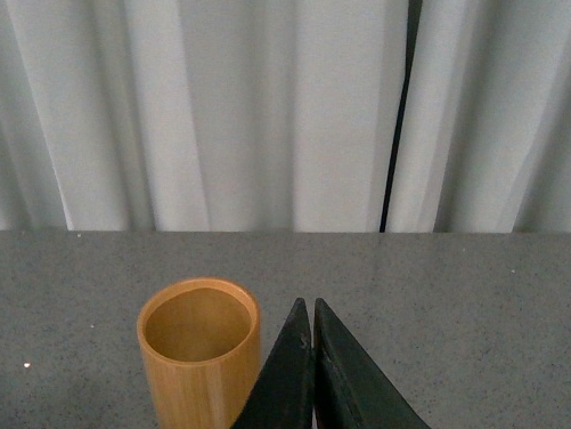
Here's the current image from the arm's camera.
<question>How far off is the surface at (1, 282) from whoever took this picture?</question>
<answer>approximately 51.7 cm</answer>
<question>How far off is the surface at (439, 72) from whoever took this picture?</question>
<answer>approximately 50.9 cm</answer>
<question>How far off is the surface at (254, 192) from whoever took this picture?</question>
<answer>approximately 61.5 cm</answer>
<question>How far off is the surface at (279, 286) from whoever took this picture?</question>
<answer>approximately 52.5 cm</answer>
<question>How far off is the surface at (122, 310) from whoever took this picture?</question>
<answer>approximately 48.5 cm</answer>
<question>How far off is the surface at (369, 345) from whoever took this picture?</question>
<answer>approximately 45.5 cm</answer>
